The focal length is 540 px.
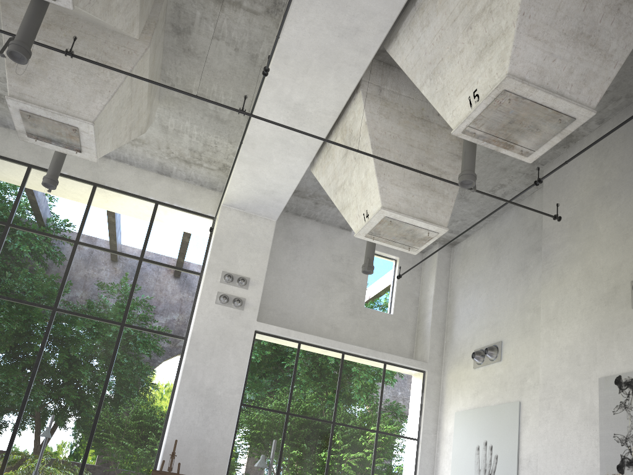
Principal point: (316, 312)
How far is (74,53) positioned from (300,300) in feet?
25.8

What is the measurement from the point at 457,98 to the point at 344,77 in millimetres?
2692

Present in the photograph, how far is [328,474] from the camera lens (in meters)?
29.0

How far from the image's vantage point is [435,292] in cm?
1461

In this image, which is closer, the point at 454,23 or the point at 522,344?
the point at 454,23

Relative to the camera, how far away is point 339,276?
14.7 m

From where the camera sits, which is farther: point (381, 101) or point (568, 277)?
point (568, 277)

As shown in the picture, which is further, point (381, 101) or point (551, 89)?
point (381, 101)

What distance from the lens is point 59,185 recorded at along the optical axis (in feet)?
83.6

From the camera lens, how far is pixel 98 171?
1337cm

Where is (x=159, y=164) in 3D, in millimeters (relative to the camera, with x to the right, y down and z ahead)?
(-3897, -3670, 13451)

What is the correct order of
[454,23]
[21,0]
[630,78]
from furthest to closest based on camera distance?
1. [630,78]
2. [21,0]
3. [454,23]

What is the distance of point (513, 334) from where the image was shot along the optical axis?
11.6 metres

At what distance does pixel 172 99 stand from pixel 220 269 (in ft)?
12.6

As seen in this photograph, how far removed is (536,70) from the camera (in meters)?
5.84

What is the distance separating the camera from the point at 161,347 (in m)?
30.2

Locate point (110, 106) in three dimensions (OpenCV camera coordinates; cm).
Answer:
(-299, -301, 789)

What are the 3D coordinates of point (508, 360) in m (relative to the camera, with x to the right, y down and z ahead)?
(4.08, 1.00, 11.54)

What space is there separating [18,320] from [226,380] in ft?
46.8

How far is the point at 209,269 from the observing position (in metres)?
12.8

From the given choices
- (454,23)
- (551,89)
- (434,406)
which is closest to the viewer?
(551,89)

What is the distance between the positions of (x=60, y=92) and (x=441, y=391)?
10.5m

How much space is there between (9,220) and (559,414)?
39.9 feet
